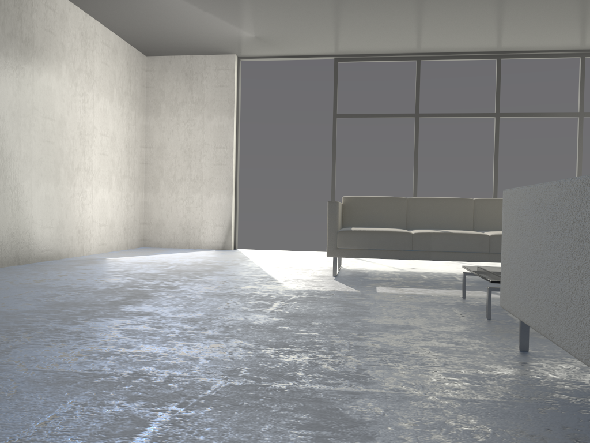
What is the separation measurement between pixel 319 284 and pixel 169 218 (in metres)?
3.64

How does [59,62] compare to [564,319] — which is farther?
[59,62]

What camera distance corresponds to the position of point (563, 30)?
5460 millimetres

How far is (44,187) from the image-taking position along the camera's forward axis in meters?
4.63

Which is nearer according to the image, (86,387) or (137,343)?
(86,387)

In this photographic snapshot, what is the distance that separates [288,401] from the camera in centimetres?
133

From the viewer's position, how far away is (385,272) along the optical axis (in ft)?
14.4

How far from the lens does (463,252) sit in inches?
153

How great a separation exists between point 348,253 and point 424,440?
2.88 m

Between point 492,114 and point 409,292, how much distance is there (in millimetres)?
3845

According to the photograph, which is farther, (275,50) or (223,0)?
(275,50)

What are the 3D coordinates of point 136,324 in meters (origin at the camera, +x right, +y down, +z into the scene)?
(-0.68, 0.44, 2.18)

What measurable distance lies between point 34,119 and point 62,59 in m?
0.76

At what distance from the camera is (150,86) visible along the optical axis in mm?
6679

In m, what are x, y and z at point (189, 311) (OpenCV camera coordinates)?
(-0.52, 0.44, 2.50)

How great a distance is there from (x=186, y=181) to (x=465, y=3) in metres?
3.85

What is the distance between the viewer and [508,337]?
6.85 feet

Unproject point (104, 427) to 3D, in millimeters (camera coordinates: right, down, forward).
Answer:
(-428, 461, 1148)

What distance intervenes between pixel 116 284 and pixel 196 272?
84 centimetres

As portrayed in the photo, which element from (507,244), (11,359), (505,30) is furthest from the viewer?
(505,30)

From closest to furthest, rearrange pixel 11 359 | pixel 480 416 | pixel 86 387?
pixel 480 416
pixel 86 387
pixel 11 359

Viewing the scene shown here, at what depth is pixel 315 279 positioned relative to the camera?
3.81 meters

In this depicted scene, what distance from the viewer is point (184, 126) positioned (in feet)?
21.7
